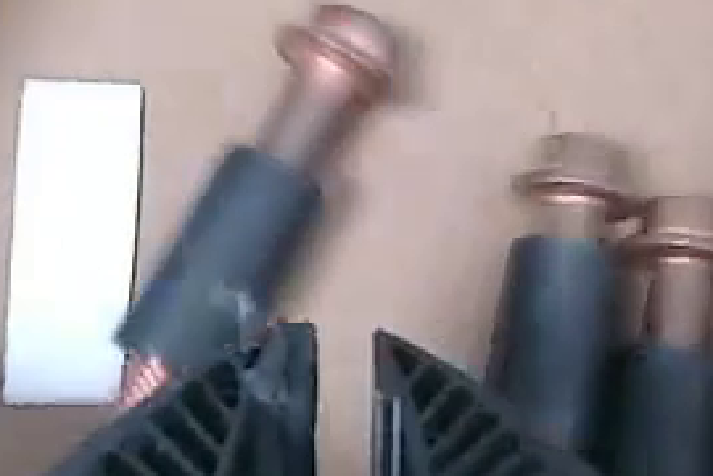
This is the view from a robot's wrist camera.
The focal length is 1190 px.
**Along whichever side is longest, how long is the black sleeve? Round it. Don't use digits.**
three centimetres

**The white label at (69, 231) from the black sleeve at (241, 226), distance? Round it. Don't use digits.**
three centimetres

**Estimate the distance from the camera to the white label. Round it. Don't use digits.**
eighteen centimetres

